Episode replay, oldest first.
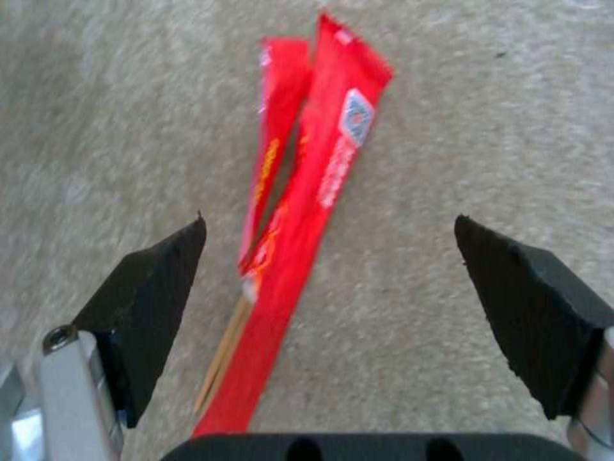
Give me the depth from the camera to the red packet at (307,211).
Approx. 182mm

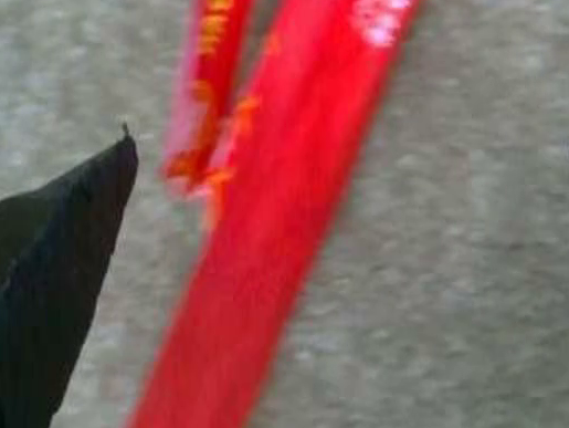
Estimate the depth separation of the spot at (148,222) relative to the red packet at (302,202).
Approx. 48mm

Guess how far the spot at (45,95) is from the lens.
Approx. 216mm

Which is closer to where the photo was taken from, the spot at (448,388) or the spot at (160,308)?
The spot at (448,388)

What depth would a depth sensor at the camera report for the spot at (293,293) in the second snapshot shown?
Approx. 158mm

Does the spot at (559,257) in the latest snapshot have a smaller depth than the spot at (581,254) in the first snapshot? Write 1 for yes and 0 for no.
1

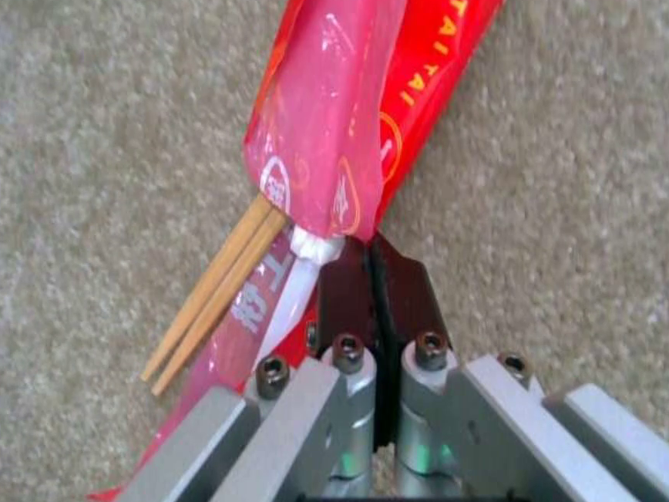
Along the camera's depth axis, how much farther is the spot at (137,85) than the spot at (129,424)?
Approx. 25mm

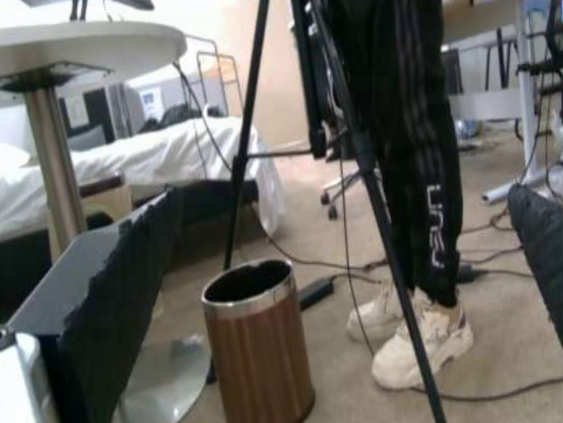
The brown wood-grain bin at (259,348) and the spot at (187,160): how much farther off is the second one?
Approx. 1188mm

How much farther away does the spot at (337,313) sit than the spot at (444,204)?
Approx. 435mm

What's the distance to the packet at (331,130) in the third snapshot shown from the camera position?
Approx. 118mm

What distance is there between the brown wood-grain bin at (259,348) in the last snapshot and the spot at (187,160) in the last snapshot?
Approx. 1323mm

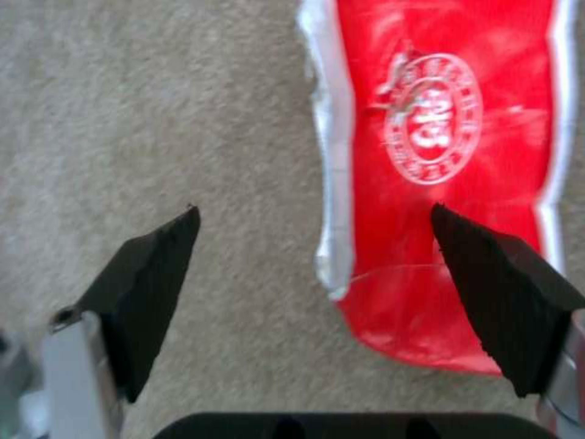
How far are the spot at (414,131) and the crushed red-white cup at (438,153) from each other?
Approx. 13mm

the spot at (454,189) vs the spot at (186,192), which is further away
The spot at (186,192)

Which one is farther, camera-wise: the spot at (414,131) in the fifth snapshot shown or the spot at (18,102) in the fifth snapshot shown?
The spot at (18,102) in the fifth snapshot shown

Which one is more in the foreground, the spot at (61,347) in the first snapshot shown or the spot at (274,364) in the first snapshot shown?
The spot at (61,347) in the first snapshot shown

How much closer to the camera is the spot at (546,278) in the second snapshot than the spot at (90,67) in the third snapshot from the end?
57mm

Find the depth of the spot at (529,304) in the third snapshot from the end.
Approx. 125mm

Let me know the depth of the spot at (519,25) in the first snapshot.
Approx. 193mm

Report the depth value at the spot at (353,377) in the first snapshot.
Approx. 194mm

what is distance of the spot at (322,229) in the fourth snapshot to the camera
Approx. 2024mm

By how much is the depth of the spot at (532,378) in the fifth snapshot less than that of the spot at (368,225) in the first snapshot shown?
126mm

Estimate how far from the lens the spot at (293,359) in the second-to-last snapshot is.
Approx. 878mm

